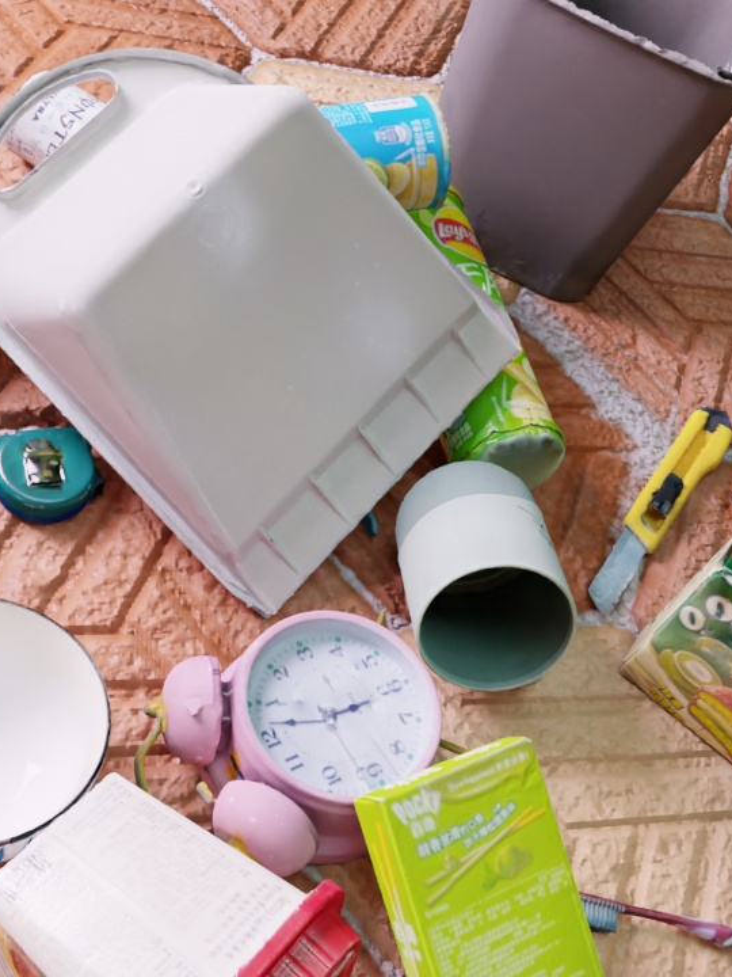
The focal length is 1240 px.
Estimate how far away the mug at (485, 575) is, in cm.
66.9
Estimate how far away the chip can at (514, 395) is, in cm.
78.5
